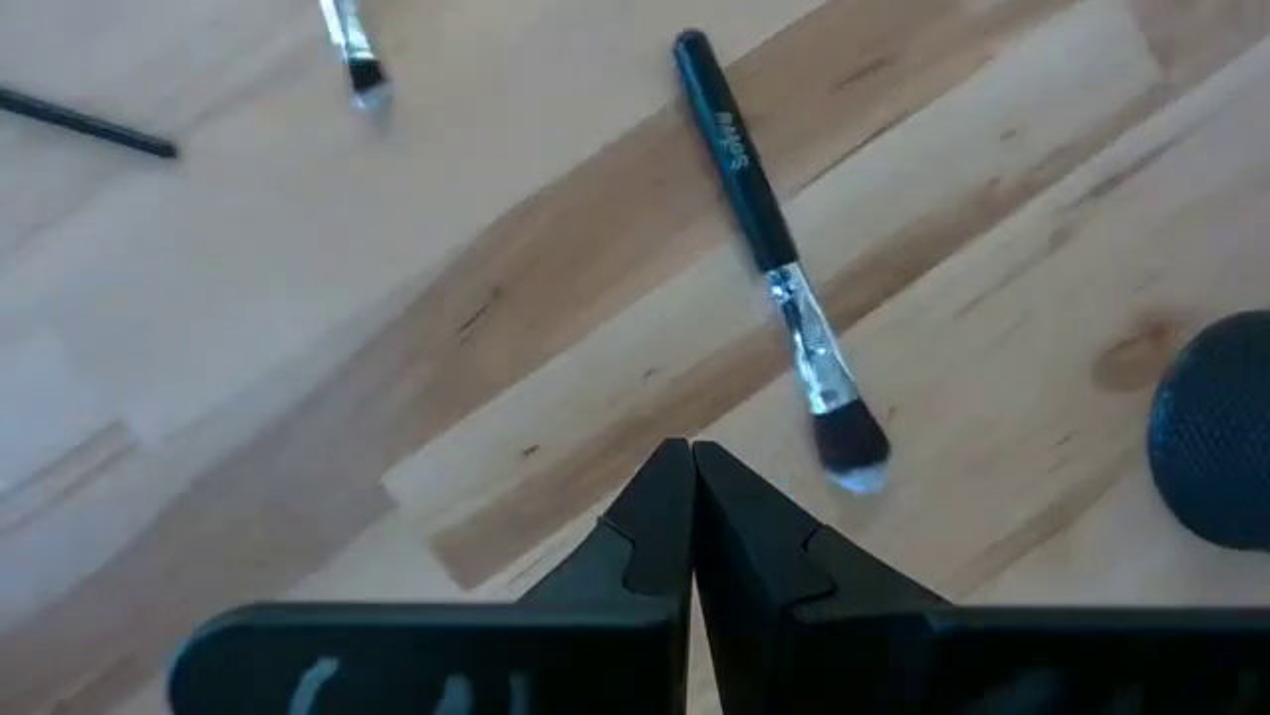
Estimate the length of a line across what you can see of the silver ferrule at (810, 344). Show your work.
Physical size ≈ 4.7 cm
Opposite edges: (778, 269), (838, 408)
Size in pixels = √((838 - 778)² + (408 - 269)²) = 151 px
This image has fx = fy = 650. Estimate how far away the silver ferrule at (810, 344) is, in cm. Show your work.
Depth = focal length × physical size / size in pixels = 650 × 4.7 / 151 = 20.2 cm
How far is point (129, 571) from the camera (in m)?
0.175
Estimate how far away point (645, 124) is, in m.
0.187
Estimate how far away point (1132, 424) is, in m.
0.214
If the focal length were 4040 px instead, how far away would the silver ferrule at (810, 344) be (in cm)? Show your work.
Depth = focal length × physical size / size in pixels = 4040 × 4.7 / 151 = 125.7 cm
